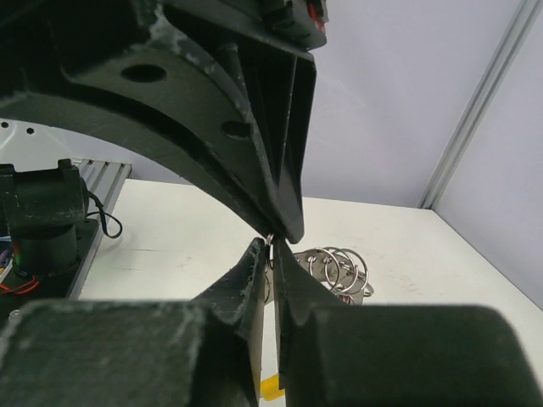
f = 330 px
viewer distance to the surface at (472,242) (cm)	72.4
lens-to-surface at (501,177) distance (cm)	67.1
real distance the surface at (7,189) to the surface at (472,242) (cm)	81.1
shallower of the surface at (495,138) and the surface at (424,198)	surface at (495,138)
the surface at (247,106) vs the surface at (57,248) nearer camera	surface at (247,106)
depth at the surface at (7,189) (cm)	30.0
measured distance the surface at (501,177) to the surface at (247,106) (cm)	75.5
